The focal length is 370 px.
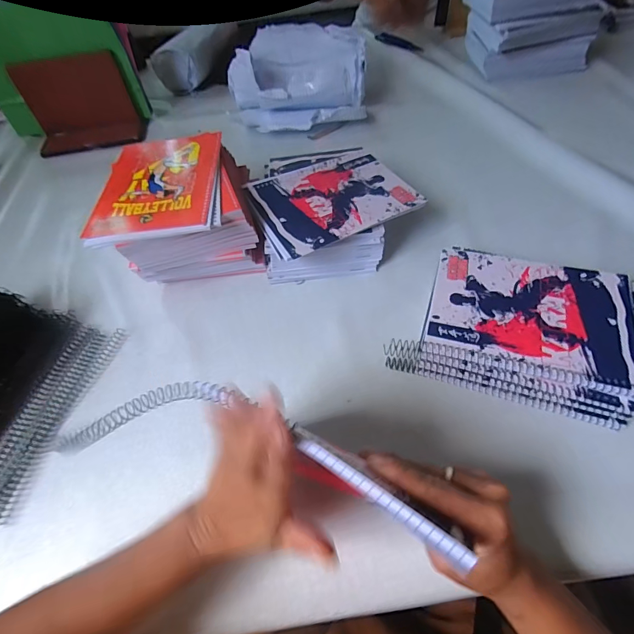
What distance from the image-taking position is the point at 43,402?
16.88 inches

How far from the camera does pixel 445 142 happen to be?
642 millimetres

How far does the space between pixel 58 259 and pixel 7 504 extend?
38.9 cm

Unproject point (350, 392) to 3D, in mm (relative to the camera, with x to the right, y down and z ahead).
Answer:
(37, 82, 408)

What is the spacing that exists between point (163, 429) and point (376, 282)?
306mm

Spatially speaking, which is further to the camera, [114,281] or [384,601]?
[114,281]

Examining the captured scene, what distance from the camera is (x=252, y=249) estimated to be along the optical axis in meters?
0.488

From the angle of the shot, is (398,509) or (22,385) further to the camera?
(22,385)

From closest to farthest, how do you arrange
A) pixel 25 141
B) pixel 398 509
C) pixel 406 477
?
pixel 398 509 < pixel 406 477 < pixel 25 141

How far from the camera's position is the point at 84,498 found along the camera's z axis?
360 millimetres

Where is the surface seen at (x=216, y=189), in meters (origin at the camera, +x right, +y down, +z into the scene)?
(-0.123, -0.157, 0.460)

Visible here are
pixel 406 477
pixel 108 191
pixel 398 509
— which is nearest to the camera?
pixel 398 509

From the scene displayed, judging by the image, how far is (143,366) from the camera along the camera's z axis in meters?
0.441

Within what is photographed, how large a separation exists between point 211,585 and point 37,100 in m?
0.877

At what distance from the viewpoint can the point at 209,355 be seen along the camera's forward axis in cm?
43.7

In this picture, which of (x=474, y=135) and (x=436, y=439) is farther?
(x=474, y=135)

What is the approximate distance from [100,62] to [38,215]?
1.015ft

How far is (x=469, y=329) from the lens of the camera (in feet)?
1.286

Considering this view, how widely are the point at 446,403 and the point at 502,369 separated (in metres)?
0.066

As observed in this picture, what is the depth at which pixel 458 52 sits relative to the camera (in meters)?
0.891

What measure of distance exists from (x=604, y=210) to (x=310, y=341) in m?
0.445

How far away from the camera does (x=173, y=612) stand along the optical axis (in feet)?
0.948

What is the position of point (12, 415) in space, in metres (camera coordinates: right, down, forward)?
(-0.341, 0.111, 0.419)
